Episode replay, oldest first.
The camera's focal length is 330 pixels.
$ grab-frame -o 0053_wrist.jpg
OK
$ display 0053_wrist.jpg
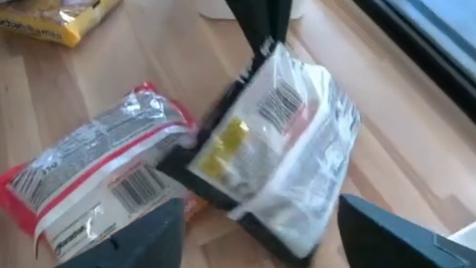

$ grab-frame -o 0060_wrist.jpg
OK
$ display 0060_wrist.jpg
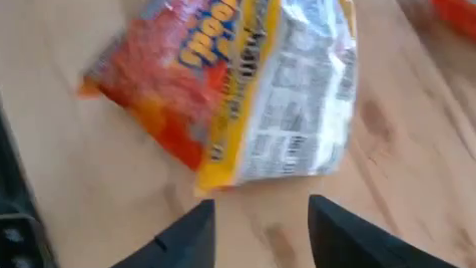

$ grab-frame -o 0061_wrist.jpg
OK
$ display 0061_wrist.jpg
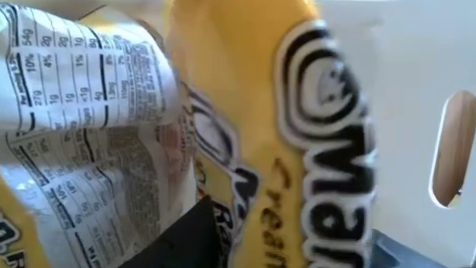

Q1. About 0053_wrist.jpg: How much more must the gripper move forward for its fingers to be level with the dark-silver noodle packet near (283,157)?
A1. ~10 centimeters

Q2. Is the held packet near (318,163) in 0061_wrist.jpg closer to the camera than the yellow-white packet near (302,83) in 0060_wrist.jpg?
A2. Yes

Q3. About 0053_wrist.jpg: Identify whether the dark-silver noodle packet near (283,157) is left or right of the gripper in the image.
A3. Right

